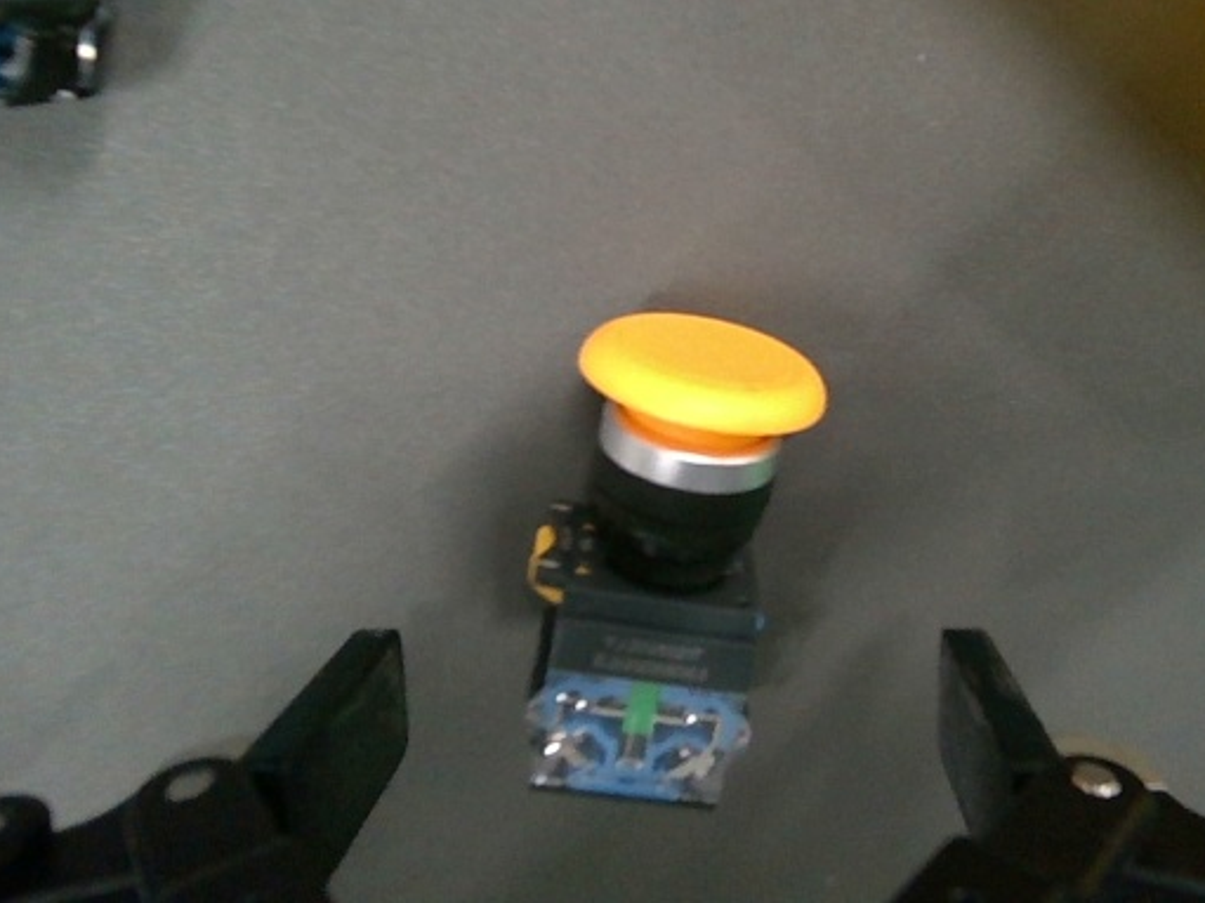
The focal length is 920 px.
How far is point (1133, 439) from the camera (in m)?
0.176
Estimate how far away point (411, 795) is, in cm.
18.0
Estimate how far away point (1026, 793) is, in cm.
10.4
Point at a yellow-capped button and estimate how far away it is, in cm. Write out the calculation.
Pixel: (699, 383)
Opposite edges: (581, 359), (824, 408)
Apparent size = sqrt((824 - 581)**2 + (408 - 359)**2) = 248 px
Physical size ~ 3.8 cm
Distance = focal length * physical size / apparent size = 920 * 3.8 / 248 = 14.1 cm
